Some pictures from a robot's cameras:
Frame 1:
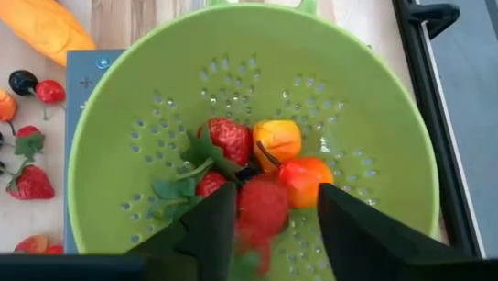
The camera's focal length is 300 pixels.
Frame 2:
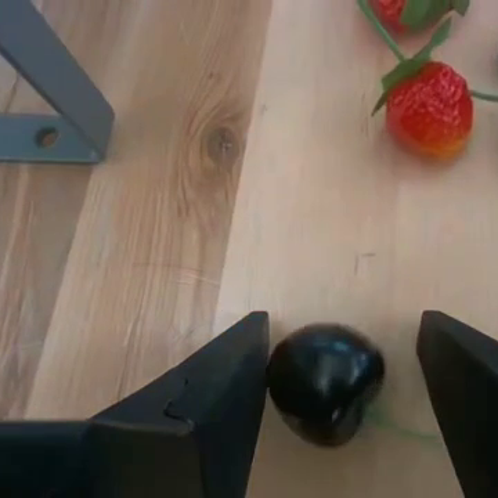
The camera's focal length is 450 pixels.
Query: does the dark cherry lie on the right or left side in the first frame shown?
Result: left
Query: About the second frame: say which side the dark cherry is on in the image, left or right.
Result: right
